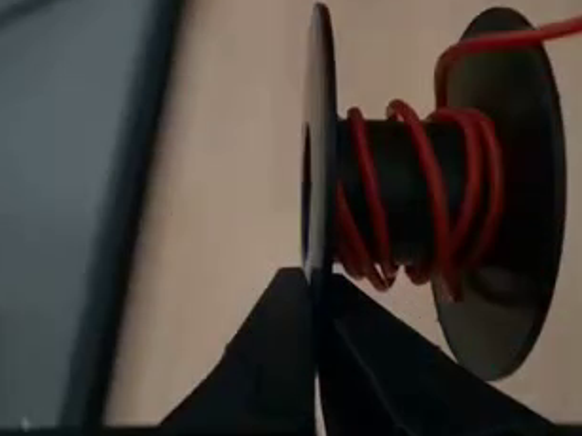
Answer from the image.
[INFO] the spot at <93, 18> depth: 199 cm
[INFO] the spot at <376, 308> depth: 9 cm
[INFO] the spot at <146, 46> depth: 39 cm
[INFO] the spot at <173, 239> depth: 36 cm
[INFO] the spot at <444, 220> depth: 11 cm
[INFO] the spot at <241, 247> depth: 32 cm
